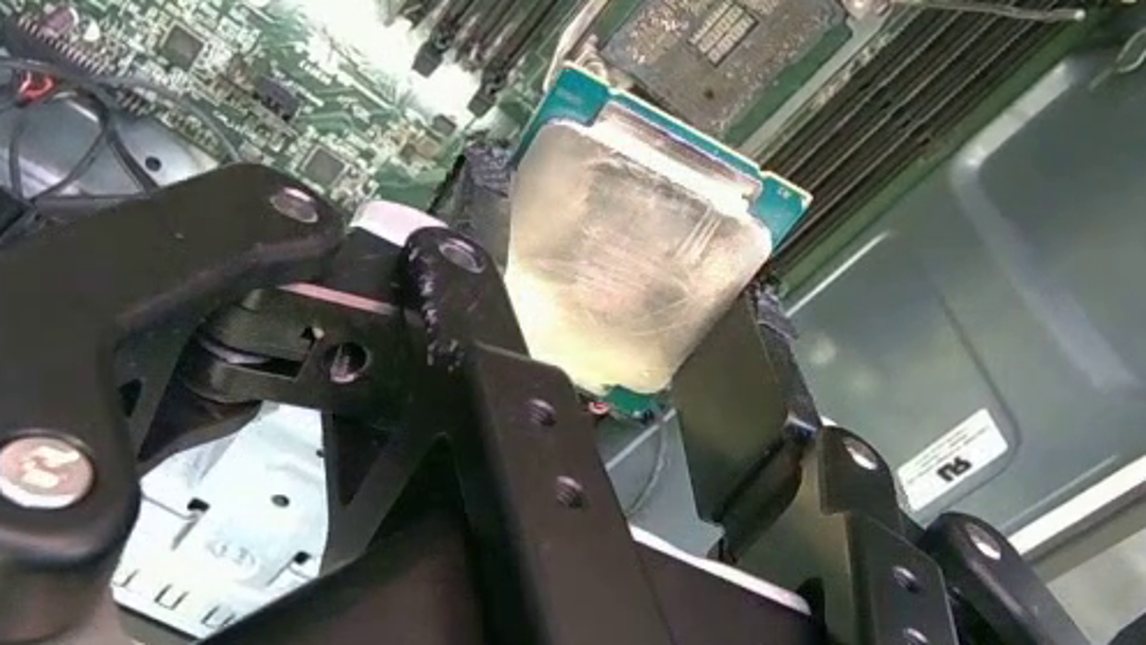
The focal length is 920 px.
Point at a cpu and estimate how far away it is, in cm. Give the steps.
Location: (631, 248)
Endpoints: (512, 185), (726, 308)
Size in the image = √((726 - 512)² + (308 - 185)²) = 247 px
Actual size ≈ 4.1 cm
Depth = focal length × actual size / size in the image = 920 × 4.1 / 247 = 15.3 cm
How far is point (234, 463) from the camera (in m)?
0.289
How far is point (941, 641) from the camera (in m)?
0.087
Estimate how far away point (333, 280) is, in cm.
10.7
